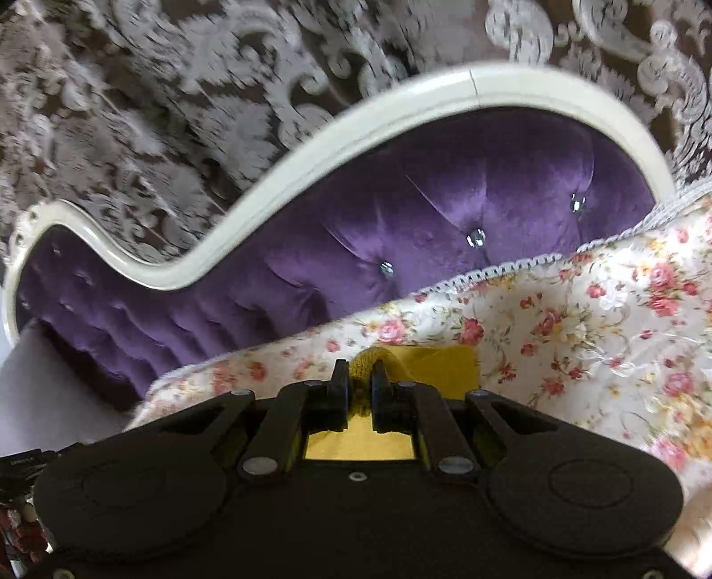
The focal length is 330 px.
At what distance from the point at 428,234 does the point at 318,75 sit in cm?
18.4

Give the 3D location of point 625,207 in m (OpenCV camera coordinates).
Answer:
(0.236, -0.077, 0.218)

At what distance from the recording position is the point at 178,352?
550 mm

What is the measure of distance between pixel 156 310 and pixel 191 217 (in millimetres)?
216

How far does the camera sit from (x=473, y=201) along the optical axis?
0.259 meters

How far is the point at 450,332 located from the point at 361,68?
0.264 meters

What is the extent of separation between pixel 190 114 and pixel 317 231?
0.211 meters

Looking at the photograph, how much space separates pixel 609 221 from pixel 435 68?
0.675 ft

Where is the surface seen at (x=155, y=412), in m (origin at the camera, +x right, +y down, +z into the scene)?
(-0.367, 0.211, 0.484)

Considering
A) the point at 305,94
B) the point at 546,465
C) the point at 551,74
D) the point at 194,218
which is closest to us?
the point at 546,465

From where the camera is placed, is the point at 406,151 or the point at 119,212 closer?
the point at 406,151

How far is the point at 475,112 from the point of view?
23.5cm

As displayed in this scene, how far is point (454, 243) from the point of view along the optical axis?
28.4 cm

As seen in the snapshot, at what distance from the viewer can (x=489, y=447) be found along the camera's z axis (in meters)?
0.067

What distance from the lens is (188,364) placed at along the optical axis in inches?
21.86

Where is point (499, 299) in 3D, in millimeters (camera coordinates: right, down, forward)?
(111, 4, 249)

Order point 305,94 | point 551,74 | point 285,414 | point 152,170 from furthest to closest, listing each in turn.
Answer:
1. point 152,170
2. point 305,94
3. point 551,74
4. point 285,414

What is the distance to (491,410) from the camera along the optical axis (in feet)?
0.253

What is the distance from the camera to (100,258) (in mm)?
518

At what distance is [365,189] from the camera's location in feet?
0.958

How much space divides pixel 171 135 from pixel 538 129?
426 mm

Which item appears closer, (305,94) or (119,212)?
(305,94)

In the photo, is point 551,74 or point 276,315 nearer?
point 551,74
